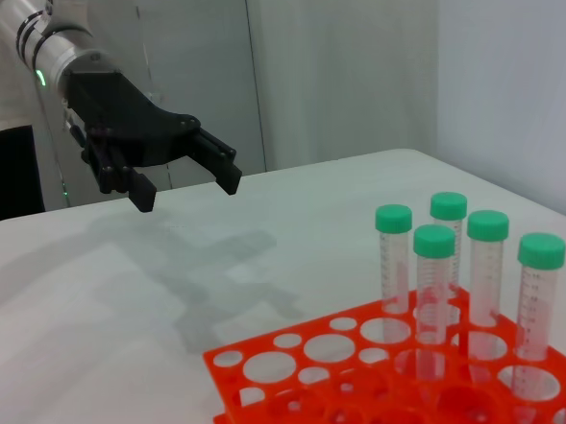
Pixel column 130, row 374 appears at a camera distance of 43.5 cm.
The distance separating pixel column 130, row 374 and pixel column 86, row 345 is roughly 6.1 cm.
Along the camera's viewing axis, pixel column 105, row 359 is 45.4 cm out.
